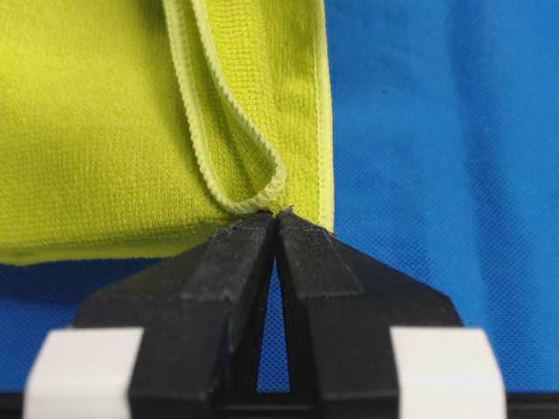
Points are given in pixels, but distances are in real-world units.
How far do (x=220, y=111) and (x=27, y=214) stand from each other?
69mm

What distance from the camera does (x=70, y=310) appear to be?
18.4 cm

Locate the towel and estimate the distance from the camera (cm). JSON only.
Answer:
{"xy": [106, 131], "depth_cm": 17.6}

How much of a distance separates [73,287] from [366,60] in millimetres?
128

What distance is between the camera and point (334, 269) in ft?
0.31

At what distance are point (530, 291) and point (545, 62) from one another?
0.268ft

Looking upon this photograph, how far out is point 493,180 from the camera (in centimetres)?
18.6

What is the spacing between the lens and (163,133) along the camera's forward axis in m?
0.18

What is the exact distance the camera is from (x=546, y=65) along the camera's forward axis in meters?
0.20

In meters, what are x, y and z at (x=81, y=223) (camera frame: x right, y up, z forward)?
(-0.058, -0.005, 0.172)

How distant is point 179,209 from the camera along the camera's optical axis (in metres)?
0.17

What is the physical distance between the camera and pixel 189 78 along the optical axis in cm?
17.7

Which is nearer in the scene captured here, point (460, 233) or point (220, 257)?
point (220, 257)

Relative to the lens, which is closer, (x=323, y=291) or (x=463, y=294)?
(x=323, y=291)

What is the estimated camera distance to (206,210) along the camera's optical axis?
16.7 centimetres

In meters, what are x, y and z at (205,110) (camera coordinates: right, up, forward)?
(-0.020, 0.030, 0.175)

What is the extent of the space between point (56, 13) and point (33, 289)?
0.10 metres

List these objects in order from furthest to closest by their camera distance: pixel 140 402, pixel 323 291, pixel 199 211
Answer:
1. pixel 199 211
2. pixel 323 291
3. pixel 140 402
